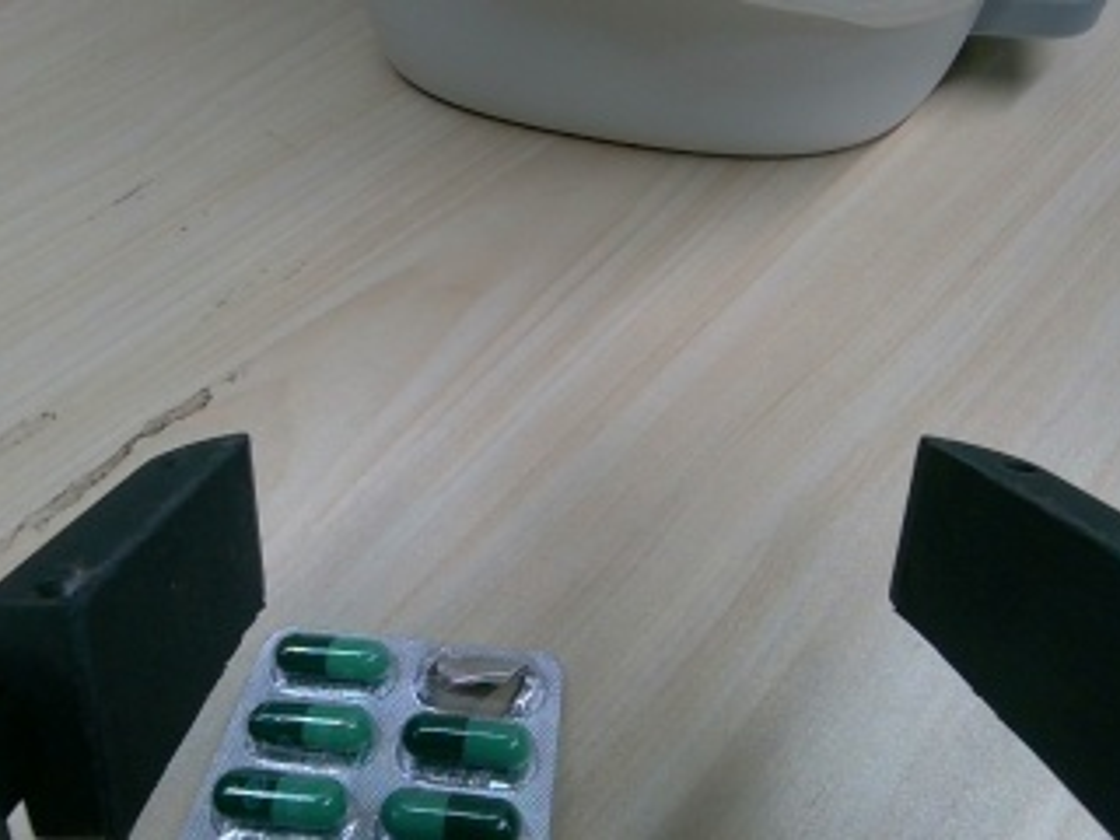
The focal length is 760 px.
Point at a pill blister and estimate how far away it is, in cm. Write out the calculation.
Location: (390, 743)
Edge pixels: (225, 735), (554, 735)
Span in pixels = 554 - 225 = 329 px
True span ≈ 5.5 cm
Depth = focal length × true span / span in pixels = 760 × 5.5 / 329 = 12.7 cm
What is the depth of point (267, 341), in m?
0.186
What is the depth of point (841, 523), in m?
0.152
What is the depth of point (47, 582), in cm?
6.4
